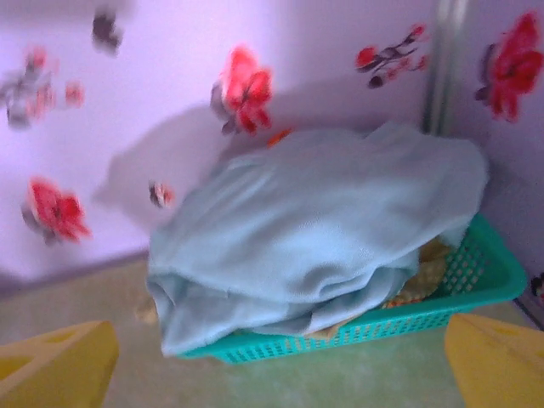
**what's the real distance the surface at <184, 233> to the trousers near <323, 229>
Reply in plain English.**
The 3D distance between the surface at <184, 233> and the trousers near <323, 229> comes to 0.131 m.

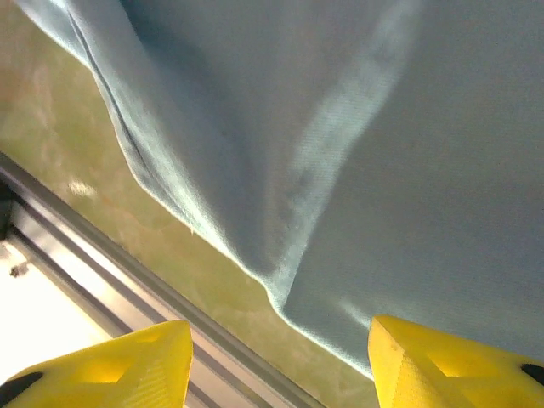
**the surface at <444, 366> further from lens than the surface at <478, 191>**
no

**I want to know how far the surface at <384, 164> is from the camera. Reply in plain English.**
The estimated depth of the surface at <384, 164> from the camera is 0.151 m.

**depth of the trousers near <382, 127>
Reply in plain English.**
The estimated depth of the trousers near <382, 127> from the camera is 0.149 m.

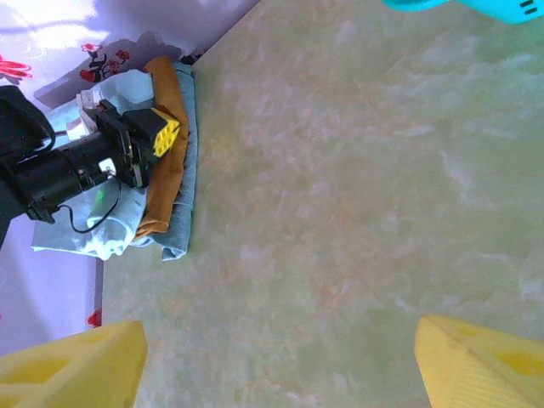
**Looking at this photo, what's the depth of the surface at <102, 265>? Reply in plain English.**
The camera sees the surface at <102, 265> at a depth of 0.781 m.

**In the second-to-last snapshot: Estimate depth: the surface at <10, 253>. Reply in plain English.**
From the lens, the surface at <10, 253> is about 0.299 m away.

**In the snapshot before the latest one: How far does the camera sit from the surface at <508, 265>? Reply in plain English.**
Relative to the camera, the surface at <508, 265> sits at a depth of 0.138 m.

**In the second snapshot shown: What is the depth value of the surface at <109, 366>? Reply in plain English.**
The surface at <109, 366> has a depth from the camera of 0.072 m.

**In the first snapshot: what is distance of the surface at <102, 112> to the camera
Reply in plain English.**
The camera is separated from the surface at <102, 112> by 0.425 m.

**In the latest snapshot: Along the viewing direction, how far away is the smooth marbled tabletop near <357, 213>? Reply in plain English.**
Seen from the camera, the smooth marbled tabletop near <357, 213> lies at a depth of 0.277 m.

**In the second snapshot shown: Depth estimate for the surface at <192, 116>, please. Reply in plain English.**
The surface at <192, 116> appears at a camera distance of 0.170 m.

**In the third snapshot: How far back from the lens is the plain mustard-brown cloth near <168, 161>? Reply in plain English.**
The plain mustard-brown cloth near <168, 161> is at a depth of 0.445 m.

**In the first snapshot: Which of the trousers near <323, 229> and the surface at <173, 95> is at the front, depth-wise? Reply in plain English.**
In the comparison between the trousers near <323, 229> and the surface at <173, 95>, the closer to the camera is the trousers near <323, 229>.

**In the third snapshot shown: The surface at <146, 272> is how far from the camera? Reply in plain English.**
The camera sees the surface at <146, 272> at a depth of 0.554 m.

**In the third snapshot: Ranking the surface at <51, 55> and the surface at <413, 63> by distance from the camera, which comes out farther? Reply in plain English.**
When the surface at <51, 55> and the surface at <413, 63> are compared by camera distance, the farther is the surface at <51, 55>.

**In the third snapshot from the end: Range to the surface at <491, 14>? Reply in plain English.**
The surface at <491, 14> sits 0.383 m from the camera.

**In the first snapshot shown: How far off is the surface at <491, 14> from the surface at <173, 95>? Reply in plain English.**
As the crow flies, the surface at <173, 95> to the surface at <491, 14> is 0.397 m.

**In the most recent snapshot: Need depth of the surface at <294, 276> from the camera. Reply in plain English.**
The surface at <294, 276> appears at a camera distance of 0.319 m.

